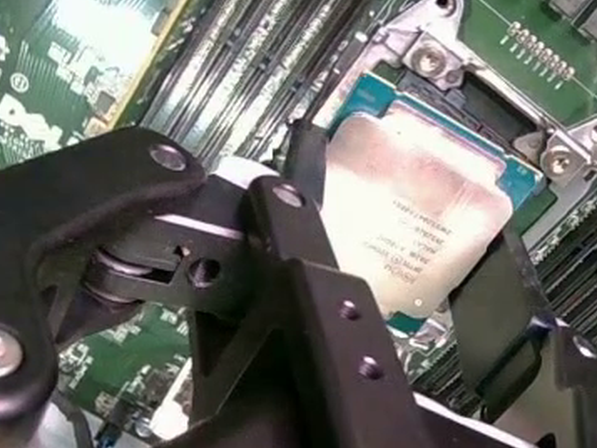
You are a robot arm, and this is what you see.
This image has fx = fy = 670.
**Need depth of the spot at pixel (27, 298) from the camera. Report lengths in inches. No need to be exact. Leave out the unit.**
3

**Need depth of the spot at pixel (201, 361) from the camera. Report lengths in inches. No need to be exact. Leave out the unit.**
4

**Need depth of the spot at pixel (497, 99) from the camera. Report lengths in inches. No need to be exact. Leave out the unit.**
7

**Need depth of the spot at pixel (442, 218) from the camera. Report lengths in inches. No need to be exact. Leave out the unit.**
6

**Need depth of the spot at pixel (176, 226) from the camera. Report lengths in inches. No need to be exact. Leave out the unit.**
4

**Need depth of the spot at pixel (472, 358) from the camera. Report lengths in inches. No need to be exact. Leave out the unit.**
5

